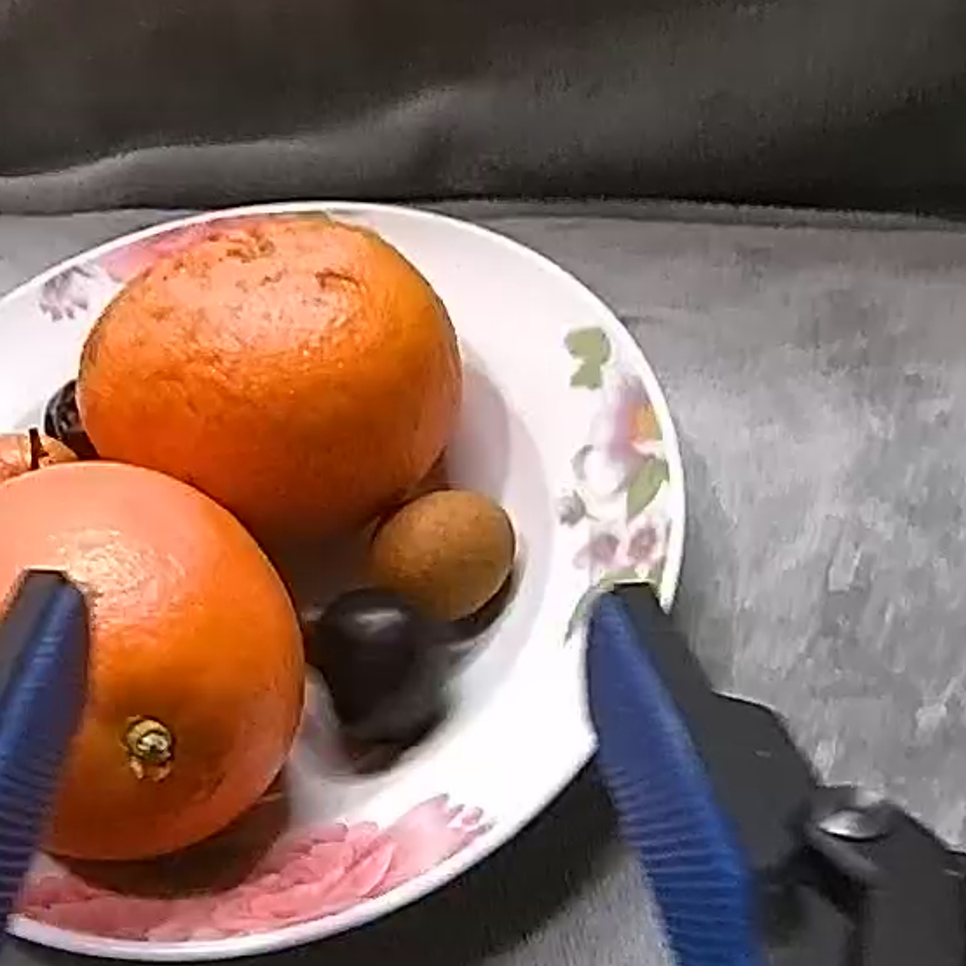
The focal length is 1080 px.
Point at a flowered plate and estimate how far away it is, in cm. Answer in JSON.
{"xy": [567, 442], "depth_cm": 20.7}
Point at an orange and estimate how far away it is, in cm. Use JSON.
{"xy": [180, 740], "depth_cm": 13.8}
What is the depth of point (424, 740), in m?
0.175
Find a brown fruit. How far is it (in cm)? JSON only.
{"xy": [442, 551], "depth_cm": 19.0}
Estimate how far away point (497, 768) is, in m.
0.156
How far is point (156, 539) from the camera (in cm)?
15.4
